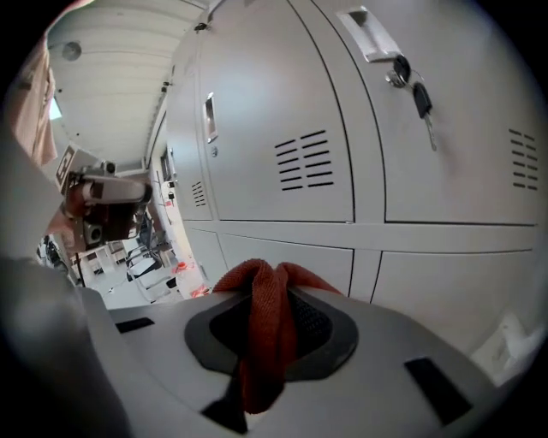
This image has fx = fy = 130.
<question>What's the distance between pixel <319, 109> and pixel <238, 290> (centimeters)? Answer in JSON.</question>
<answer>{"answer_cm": 18.6}</answer>
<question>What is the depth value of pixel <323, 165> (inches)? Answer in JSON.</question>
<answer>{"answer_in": 5.0}</answer>
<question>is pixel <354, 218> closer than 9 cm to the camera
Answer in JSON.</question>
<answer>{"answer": false}</answer>
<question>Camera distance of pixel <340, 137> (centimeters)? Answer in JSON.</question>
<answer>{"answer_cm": 10.8}</answer>
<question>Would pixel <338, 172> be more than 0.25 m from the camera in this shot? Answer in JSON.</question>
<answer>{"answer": false}</answer>
